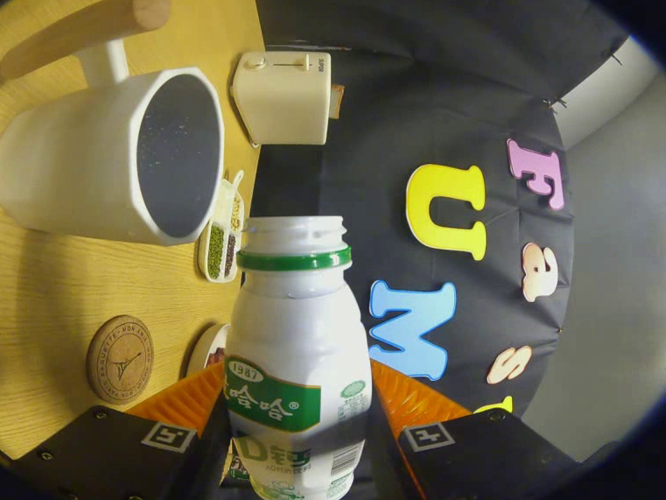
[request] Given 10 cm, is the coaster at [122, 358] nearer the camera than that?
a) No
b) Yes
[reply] a
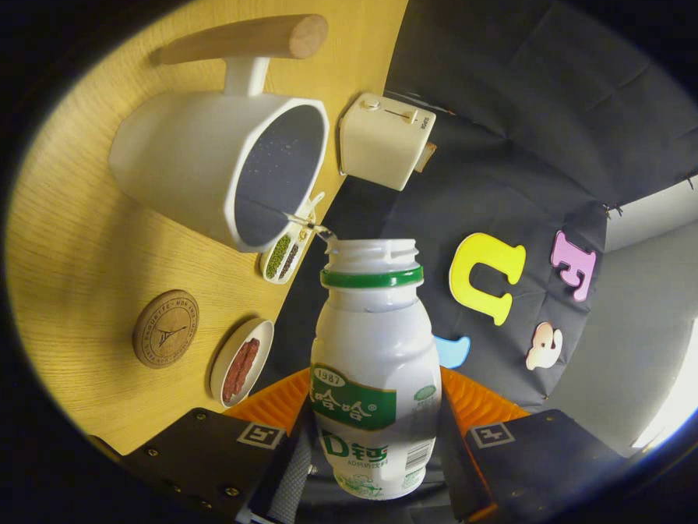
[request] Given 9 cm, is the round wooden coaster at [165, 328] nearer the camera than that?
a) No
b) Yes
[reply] a
